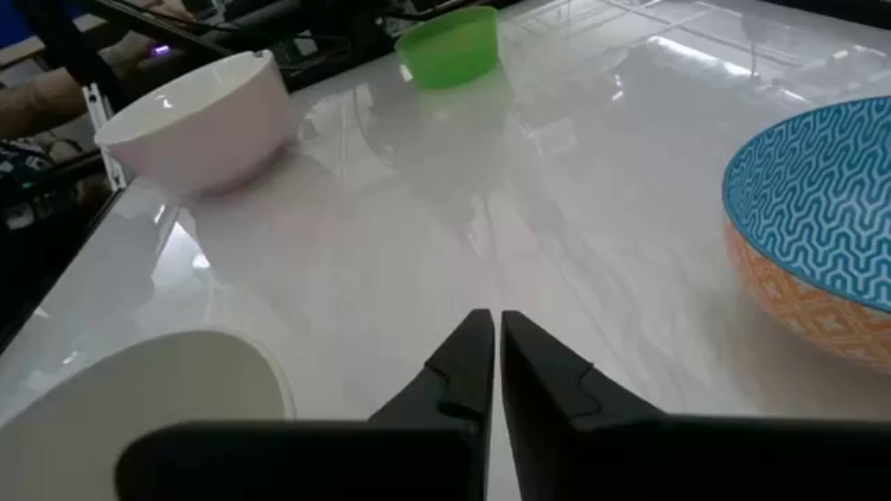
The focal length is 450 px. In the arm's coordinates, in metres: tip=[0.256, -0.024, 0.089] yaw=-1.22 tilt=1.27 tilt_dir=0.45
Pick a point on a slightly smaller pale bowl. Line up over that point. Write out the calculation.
Slightly smaller pale bowl: pixel (202, 131)
Spot straight below the gripper: (554, 493)
Error right in the picture ≈ -0.232 m
Error up in the picture ≈ 0.289 m
Picture right, in the arm's axes = (cos(yaw), sin(yaw)) = (cos(-1.22), sin(-1.22)) = (0.344, -0.939)
Picture up, in the arm's axes = (-sin(yaw), cos(yaw)) = (0.939, 0.344)
Move = error right × picture right + error up × picture up = -0.232 × (0.344, -0.939) + 0.289 × (0.939, 0.344) = (0.192, 0.317) m
New position = tip + move = (0.256, -0.024) + (0.192, 0.317) = (0.448, 0.293) m
Length of the move = √(0.192² + 0.317²) = 0.371 m
Lined up already (within 0.02 m)? 0.371 ≥ 0.02, so no
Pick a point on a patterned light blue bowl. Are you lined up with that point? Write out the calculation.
Patterned light blue bowl: pixel (802, 153)
Spot straight below the gripper: (554, 493)
Error right in the picture ≈ 0.137 m
Error up in the picture ≈ 0.106 m
Picture right, in the arm's axes = (cos(yaw), sin(yaw)) = (cos(-1.22), sin(-1.22)) = (0.344, -0.939)
Picture up, in the arm's axes = (-sin(yaw), cos(yaw)) = (0.939, 0.344)
Move = error right × picture right + error up × picture up = 0.137 × (0.344, -0.939) + 0.106 × (0.939, 0.344) = (0.147, -0.092) m
New position = tip + move = (0.256, -0.024) + (0.147, -0.092) = (0.403, -0.116) m
Length of the move = √(0.147² + (-0.092)²) = 0.173 m
Lined up (within 0.02 m)? 0.173 ≥ 0.02, so no
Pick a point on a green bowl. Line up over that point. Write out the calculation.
Green bowl: pixel (447, 49)
Spot straight below the gripper: (554, 493)
Error right in the picture ≈ -0.023 m
Error up in the picture ≈ 0.414 m
Picture right, in the arm's axes = (cos(yaw), sin(yaw)) = (cos(-1.22), sin(-1.22)) = (0.344, -0.939)
Picture up, in the arm's axes = (-sin(yaw), cos(yaw)) = (0.939, 0.344)
Move = error right × picture right + error up × picture up = -0.023 × (0.344, -0.939) + 0.414 × (0.939, 0.344) = (0.381, 0.164) m
New position = tip + move = (0.256, -0.024) + (0.381, 0.164) = (0.637, 0.140) m
Length of the move = √(0.381² + 0.164²) = 0.415 m
Lined up already (within 0.02 m)? 0.415 ≥ 0.02, so no
